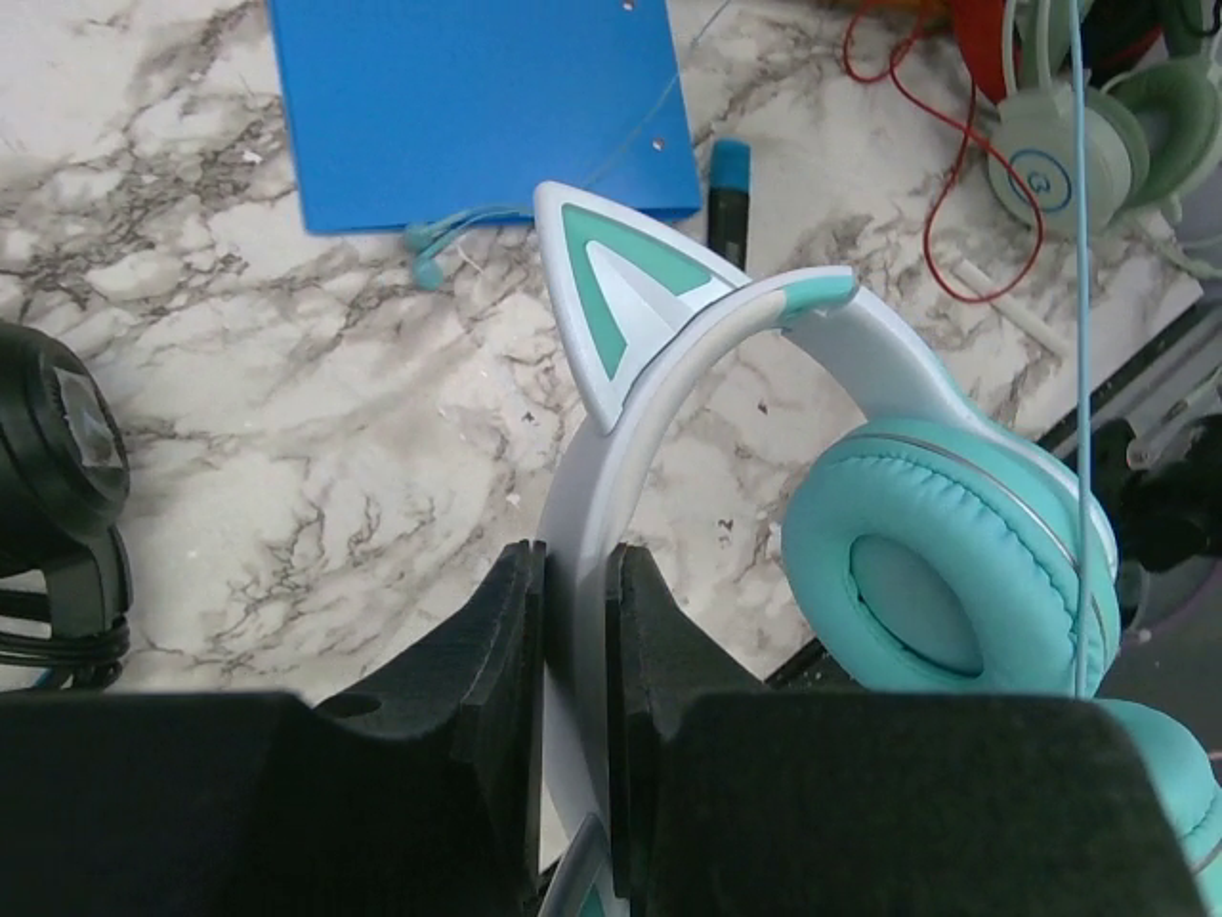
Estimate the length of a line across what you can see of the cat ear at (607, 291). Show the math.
True size ≈ 3.5 cm
Edges: (537, 225), (665, 345)
Size in pixels = √((665 − 537)² + (345 − 225)²) = 175 px
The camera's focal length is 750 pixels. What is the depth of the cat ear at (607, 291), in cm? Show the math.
Distance = focal length × true size / size in pixels = 750 × 3.5 / 175 = 15.0 cm
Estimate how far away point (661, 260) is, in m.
0.16
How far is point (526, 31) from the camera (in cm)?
43.0
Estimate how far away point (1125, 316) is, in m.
0.61
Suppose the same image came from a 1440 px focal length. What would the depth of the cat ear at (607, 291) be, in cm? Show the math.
Distance = focal length × true size / size in pixels = 1440 × 3.5 / 175 = 28.8 cm
